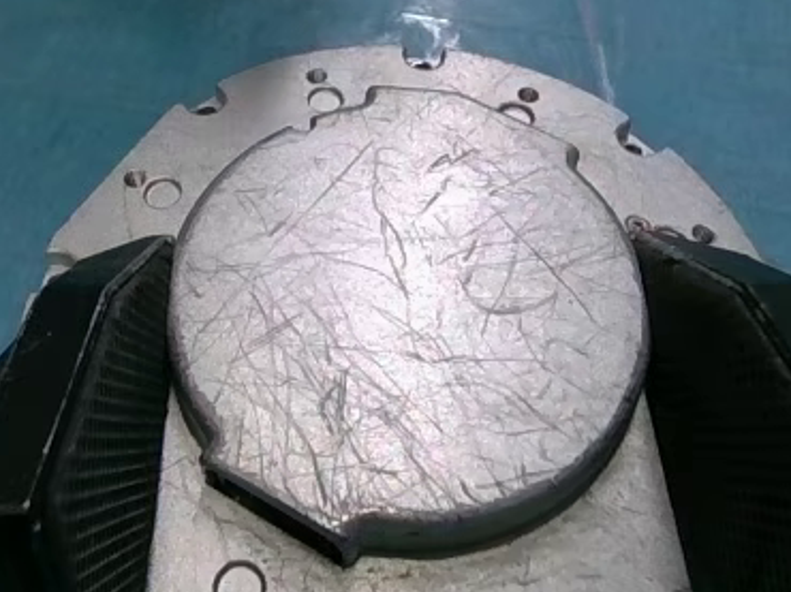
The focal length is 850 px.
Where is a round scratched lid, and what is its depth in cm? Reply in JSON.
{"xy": [409, 298], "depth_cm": 9.0}
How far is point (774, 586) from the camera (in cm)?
6.8
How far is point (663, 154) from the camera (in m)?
0.11
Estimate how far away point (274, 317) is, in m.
0.09
